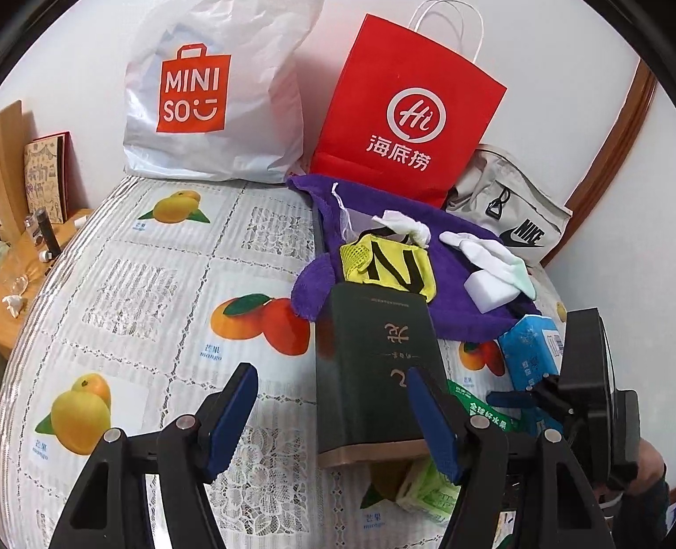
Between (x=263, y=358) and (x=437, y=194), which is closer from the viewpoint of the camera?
(x=263, y=358)

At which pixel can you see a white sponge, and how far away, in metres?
[491, 289], 0.312 metres

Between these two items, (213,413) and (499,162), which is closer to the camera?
(213,413)

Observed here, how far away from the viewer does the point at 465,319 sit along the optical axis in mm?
250

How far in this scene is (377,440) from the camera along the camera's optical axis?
0.121 m

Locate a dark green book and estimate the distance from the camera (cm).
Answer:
(376, 367), 15.1 cm

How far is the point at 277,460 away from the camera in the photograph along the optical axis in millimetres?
146

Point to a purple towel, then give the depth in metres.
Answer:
(465, 295), 0.333 metres

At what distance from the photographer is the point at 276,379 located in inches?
7.33

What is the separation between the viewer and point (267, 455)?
5.74 inches

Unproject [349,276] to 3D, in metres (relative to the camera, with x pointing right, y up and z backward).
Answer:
(0.010, -0.002, -0.247)

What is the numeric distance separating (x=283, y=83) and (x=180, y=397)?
1.024 feet

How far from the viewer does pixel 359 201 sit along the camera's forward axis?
36.5cm

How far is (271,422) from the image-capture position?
16.3 centimetres

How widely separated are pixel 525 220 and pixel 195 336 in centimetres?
55.5

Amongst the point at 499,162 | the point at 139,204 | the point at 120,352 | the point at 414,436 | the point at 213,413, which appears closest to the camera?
the point at 213,413

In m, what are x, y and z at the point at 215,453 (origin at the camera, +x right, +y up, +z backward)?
(-0.037, -0.053, -0.062)

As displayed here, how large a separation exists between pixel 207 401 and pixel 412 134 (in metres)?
0.391

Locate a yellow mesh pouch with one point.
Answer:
(387, 265)

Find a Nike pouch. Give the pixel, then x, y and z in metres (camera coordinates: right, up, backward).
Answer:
(509, 216), at (0.320, 0.115, -0.428)

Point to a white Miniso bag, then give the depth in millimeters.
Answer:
(213, 92), 210 millimeters

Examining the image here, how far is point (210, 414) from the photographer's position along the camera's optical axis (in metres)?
0.074

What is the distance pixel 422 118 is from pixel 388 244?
0.198 metres
